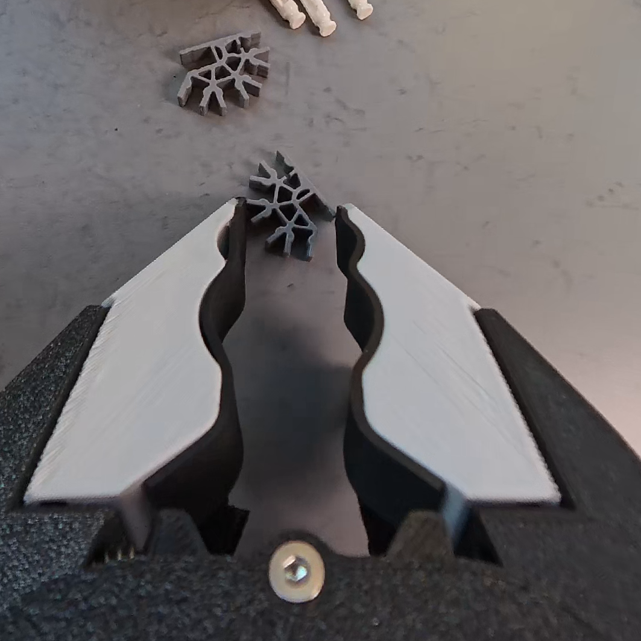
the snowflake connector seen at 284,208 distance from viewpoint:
5.9 in
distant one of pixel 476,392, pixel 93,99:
pixel 93,99
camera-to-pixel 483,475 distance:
2.8 in
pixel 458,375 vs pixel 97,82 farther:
pixel 97,82
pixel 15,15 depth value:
5.6 in
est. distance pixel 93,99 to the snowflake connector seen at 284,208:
2.8 in
